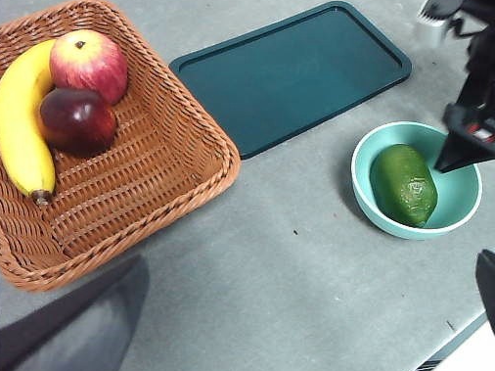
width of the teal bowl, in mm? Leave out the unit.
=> 117
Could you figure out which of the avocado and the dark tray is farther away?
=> dark tray
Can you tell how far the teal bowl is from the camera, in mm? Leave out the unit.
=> 428
